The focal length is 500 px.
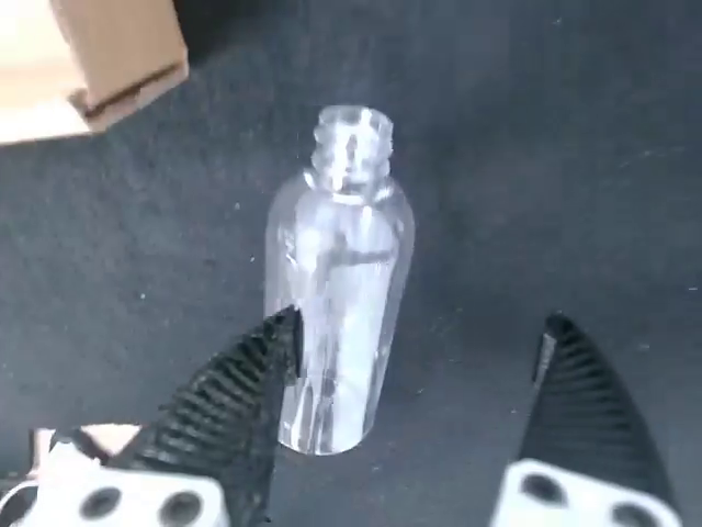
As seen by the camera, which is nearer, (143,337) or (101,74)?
(101,74)

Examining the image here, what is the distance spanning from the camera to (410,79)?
0.137 metres

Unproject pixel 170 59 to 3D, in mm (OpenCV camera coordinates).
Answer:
(-45, -50, 129)

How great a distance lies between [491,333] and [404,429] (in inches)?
2.63

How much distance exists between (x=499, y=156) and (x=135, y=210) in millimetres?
122

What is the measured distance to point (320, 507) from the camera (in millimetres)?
263

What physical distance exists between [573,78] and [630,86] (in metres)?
0.015

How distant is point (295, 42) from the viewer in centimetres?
13.5

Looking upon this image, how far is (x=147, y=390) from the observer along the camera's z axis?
0.228 m

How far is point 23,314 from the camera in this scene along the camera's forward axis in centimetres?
21.1

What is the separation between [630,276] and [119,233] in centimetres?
17.5

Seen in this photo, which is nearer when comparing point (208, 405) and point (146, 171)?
point (208, 405)

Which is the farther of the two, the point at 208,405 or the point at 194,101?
the point at 194,101

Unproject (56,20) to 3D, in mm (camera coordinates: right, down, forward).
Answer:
(-52, -42, 89)

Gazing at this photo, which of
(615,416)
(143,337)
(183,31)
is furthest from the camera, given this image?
(143,337)

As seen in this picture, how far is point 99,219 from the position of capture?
178 mm

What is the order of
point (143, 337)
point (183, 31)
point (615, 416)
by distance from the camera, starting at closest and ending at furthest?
point (615, 416) < point (183, 31) < point (143, 337)

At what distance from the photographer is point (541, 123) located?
138 mm

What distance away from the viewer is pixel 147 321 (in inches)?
8.00

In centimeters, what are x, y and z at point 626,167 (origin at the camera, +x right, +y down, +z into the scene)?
(8.0, -2.5, 14.2)

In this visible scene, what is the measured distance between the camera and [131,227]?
0.584 ft

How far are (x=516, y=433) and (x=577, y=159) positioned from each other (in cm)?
12.2

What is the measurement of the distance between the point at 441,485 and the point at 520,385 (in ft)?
0.251
